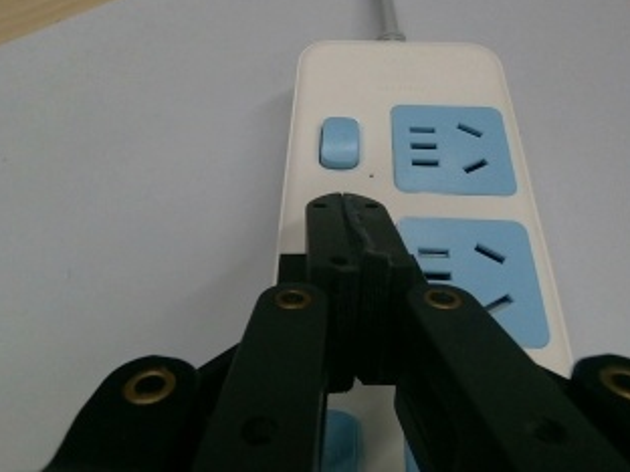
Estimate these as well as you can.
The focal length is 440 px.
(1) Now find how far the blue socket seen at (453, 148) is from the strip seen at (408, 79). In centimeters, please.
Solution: Around 3.2 centimeters
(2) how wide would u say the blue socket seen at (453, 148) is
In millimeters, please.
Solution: Around 34 millimeters
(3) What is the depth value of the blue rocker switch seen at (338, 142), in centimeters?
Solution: Around 13.0 centimeters
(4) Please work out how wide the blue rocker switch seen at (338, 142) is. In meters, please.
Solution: Around 0.011 meters
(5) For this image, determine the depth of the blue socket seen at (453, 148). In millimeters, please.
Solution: Around 130 millimeters
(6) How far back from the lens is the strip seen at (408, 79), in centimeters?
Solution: Around 14.6 centimeters
